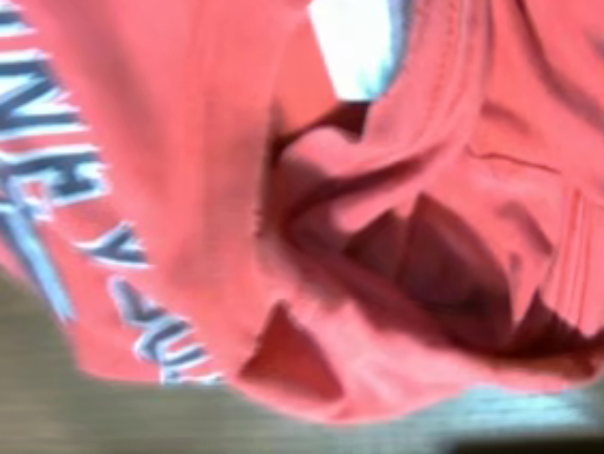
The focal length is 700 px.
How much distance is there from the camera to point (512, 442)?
249 mm

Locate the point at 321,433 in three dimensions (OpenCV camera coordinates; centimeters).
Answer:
(0.8, 8.3, 27.6)

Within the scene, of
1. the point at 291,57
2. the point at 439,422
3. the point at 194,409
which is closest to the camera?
the point at 291,57

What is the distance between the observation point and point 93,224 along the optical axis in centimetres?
20.5

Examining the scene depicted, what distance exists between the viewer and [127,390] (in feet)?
0.977

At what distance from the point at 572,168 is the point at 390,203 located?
51 millimetres

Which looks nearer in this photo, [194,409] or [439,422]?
[439,422]

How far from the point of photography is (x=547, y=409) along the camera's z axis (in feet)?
0.782

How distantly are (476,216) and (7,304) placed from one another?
196 mm

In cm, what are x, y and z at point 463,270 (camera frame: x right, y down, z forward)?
(4.9, 1.3, 20.9)

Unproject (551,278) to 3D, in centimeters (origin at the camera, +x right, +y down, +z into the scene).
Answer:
(7.3, 1.5, 19.8)

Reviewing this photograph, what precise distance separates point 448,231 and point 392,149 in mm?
37

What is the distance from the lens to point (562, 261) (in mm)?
194

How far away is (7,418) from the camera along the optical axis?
330mm

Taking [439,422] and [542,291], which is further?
[439,422]

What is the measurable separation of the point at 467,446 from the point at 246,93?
0.159 metres

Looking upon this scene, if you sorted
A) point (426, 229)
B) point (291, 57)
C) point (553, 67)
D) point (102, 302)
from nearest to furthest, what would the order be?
point (553, 67) → point (291, 57) → point (426, 229) → point (102, 302)

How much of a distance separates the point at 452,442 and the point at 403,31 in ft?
0.525

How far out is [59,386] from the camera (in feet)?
1.013

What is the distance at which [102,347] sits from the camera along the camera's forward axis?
244 mm

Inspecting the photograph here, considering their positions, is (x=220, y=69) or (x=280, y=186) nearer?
(x=220, y=69)

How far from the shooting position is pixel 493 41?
0.163 metres

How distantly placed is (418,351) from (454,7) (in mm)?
98
